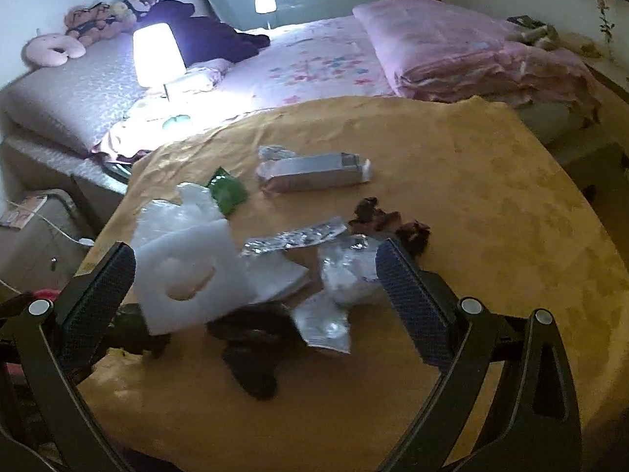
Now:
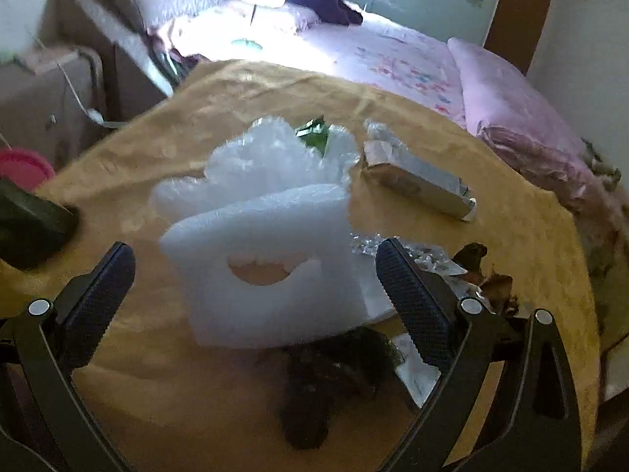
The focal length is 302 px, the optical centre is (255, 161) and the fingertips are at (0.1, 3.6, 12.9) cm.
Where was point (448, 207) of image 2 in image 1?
[342, 180]
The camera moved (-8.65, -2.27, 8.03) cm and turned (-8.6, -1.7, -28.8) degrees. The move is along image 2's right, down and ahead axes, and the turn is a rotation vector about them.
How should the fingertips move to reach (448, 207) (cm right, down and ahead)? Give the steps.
Same point in image 1: (342, 180)
Lens distortion: too large to triangulate
Estimated depth ≈ 23.7 cm
Right of the camera ≈ 17.9 cm
Down from the camera ≈ 4.2 cm
From the fingertips = (right, down, depth) - fingertips = (17.9, 4.2, 23.7) - (0.1, 3.6, 12.9) = (17.8, 0.6, 10.8) cm
Between the fingers? no
